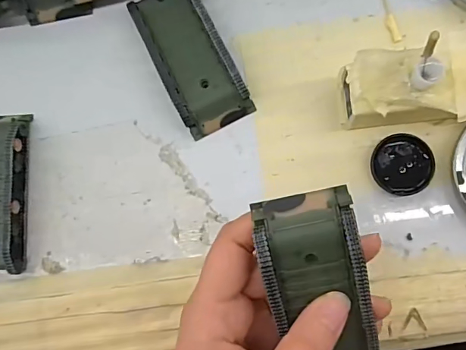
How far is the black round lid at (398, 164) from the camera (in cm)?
25.8
